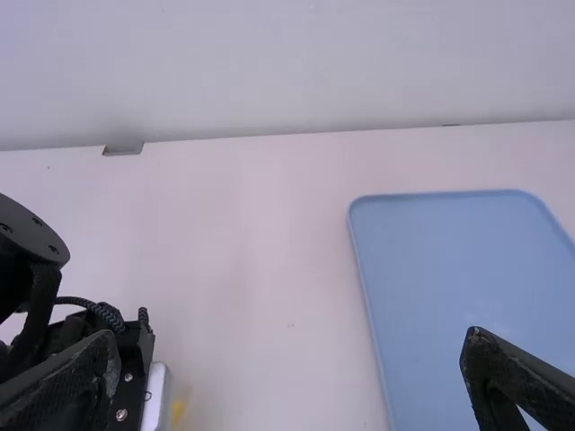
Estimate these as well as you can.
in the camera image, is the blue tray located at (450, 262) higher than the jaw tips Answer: Yes.
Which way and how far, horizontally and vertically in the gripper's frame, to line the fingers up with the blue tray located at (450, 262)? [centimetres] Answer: Aligning the claw with the blue tray located at (450, 262) in gripper coordinates takes 19.4 cm right and 16.0 cm down.
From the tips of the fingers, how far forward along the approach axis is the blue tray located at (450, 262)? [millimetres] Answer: In the pointing direction, the distance still to close between the jaws and the blue tray located at (450, 262) is 290 mm.
